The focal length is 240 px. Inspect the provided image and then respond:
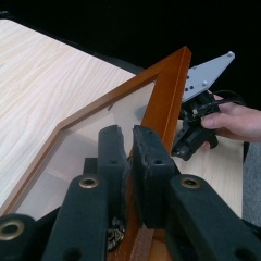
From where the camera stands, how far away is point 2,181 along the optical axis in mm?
297

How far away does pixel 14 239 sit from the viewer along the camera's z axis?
51mm

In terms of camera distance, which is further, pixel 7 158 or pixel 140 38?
pixel 140 38

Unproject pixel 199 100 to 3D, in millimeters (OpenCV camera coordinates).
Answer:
(94, -41, 339)

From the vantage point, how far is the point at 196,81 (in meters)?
0.333

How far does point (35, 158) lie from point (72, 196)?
275 mm

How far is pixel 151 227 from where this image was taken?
0.084 metres

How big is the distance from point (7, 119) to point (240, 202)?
0.404 m

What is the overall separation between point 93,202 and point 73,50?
1.712ft

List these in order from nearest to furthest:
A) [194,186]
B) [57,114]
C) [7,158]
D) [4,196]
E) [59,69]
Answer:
[194,186]
[4,196]
[7,158]
[57,114]
[59,69]

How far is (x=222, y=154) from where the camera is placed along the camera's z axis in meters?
0.462

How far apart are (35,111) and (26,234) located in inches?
14.41

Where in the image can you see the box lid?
(167, 92)

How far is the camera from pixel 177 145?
36.2cm

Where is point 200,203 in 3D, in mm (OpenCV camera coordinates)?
(19, 20, 66)

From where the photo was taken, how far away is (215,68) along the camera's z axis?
12.97 inches

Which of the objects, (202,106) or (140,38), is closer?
(202,106)

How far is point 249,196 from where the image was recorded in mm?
1433
